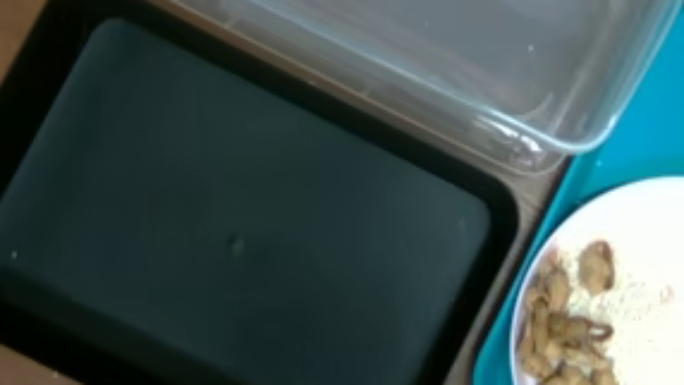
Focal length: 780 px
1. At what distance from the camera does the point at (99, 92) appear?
45.4 centimeters.
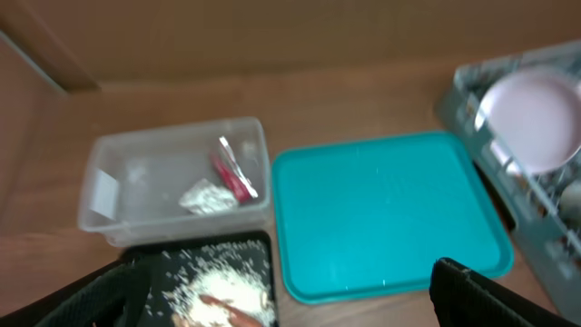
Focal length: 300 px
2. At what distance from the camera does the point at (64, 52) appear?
65.8 centimeters.
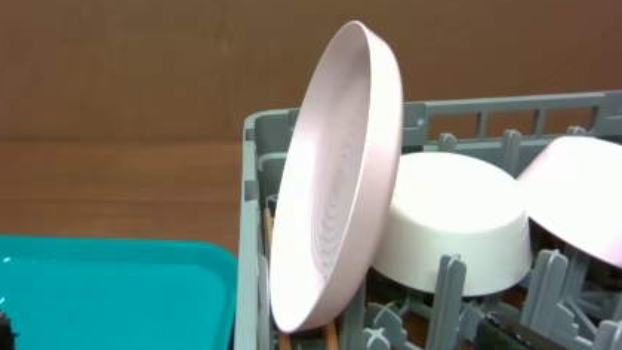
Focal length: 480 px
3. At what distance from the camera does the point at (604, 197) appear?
31.3 centimeters.
